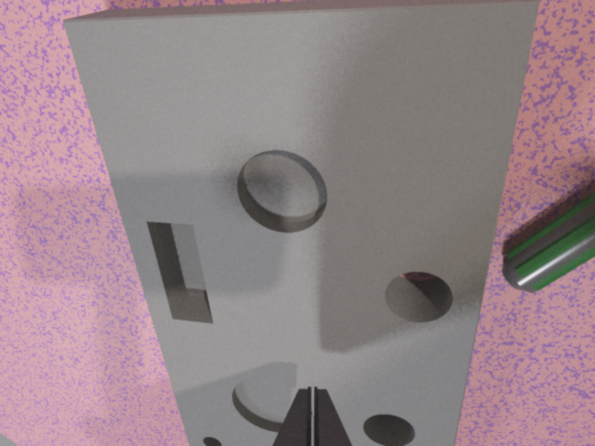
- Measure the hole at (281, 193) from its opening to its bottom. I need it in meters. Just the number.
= 0.006
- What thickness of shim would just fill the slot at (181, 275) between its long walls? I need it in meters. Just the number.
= 0.015
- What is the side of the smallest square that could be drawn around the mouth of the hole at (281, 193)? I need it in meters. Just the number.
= 0.025
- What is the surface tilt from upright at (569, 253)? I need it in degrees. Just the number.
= 81
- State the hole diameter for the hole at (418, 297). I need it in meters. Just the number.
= 0.019
